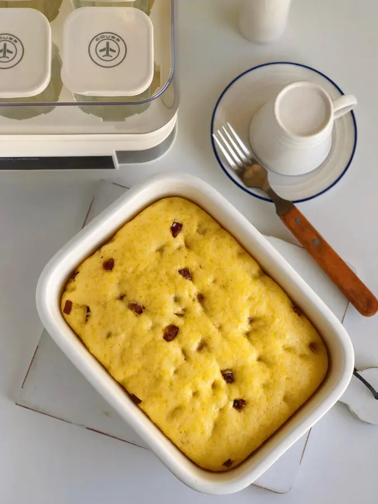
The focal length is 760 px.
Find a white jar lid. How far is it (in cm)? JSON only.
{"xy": [107, 51], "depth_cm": 58.4}
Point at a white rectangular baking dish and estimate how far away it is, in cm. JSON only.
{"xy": [265, 260], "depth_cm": 58.2}
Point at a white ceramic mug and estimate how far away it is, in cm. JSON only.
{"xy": [297, 128], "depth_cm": 62.6}
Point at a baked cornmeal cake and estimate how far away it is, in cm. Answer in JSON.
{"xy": [196, 332], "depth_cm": 56.7}
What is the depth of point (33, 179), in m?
0.688
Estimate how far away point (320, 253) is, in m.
0.662
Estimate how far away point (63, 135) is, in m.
0.611
